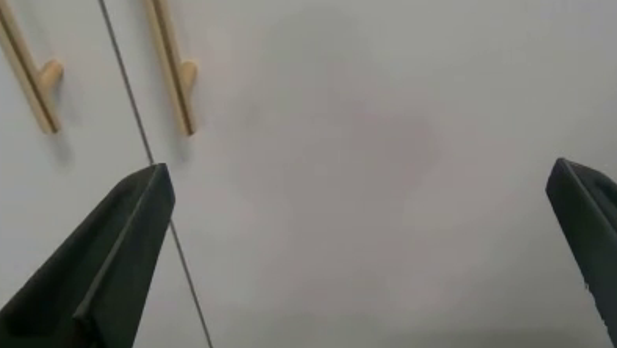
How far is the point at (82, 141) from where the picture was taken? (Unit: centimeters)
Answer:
34 centimeters
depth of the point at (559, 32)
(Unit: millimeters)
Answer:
265 millimeters
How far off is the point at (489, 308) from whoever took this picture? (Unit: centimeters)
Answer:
43 centimeters
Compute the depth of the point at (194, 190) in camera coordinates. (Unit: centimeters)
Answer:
36 centimeters
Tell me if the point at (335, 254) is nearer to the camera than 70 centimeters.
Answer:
Yes
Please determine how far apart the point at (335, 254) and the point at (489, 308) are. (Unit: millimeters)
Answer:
151 millimeters
